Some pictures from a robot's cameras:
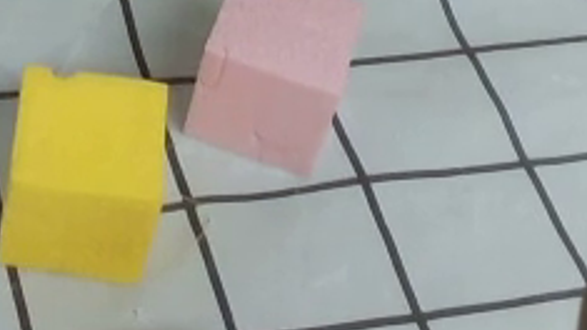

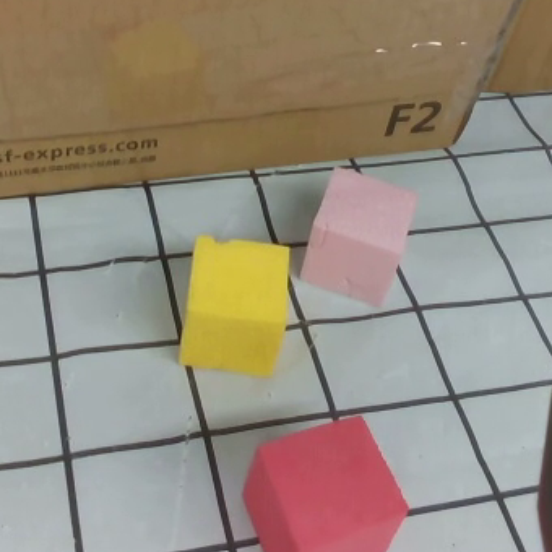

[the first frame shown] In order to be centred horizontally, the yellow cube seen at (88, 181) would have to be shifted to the right.
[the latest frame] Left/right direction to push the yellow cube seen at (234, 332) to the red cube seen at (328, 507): right.
